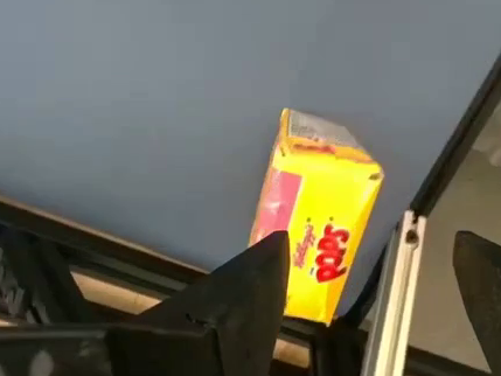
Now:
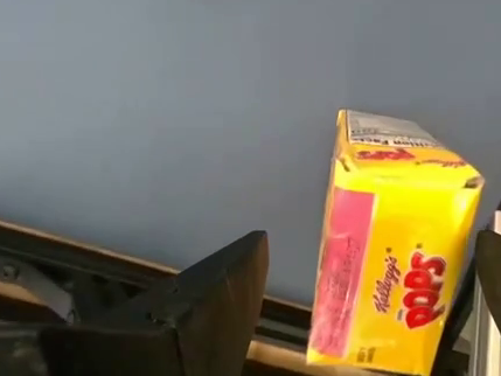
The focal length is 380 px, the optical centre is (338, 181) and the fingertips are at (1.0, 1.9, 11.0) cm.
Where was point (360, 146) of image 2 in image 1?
[296, 140]
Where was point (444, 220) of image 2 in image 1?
[352, 201]
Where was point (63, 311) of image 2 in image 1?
out of view
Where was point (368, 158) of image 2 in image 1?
[301, 149]
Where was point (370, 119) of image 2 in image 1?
[308, 120]
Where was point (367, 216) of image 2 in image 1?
[295, 192]
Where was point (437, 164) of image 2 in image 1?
[352, 160]
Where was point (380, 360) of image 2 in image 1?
[293, 306]
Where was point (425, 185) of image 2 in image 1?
[341, 174]
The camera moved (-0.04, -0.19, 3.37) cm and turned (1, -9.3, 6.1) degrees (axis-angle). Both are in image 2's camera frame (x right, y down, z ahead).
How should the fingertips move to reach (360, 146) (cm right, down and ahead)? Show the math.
Match in image 1: (296, 140)
Lens distortion: small
Corrected for the turn = (296, 140) rotated by (-1, 9.3, -6.1) degrees = (354, 148)
Parallax in x = 354 - 360 = -6 px, too small to triangulate
Depth ≈ 11.7 cm
Right of the camera = (x - centre x) · depth / focal length = (360 - 338) · 11.7 / 380 = 0.7 cm
Down from the camera = (y - centre y) · depth / focal length = (146 - 181) · 11.7 / 380 = -1.1 cm
From the fingertips = (right, down, depth) - fingertips = (0.7, -1.1, 11.7) - (1.0, 1.9, 11.0) = (-0.3, -3.0, 0.7) cm
Is that point where the fingertips would close? no
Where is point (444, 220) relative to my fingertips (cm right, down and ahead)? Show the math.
Match in image 1: (352, 201)
Lens distortion: small
Corrected for the turn = (352, 201) rotated by (-1, 9.3, -6.1) degrees = (417, 203)
Parallax in x = 417 - 444 = -27 px
Pixels from centre = 417 - 338 = 79 px
Depth = (focal length · move right - pixels from centre · move ahead) / parallax = (380 · (-0.04) - 79 · 3.37) / (-27) = (-15.2 - 266.23) / (-27) = -281.43 / (-27) = 10.4 cm
Right of the camera = (x - centre x) · depth / focal length = (444 - 338) · 10.4 / 380 = 2.9 cm
Down from the camera = (y - centre y) · depth / focal length = (220 - 181) · 10.4 / 380 = 1.1 cm
From the fingertips = (right, down, depth) - fingertips = (2.9, 1.1, 10.4) - (1.0, 1.9, 11.0) = (1.9, -0.8, -0.6) cm
Is that point where the fingertips would close? yes
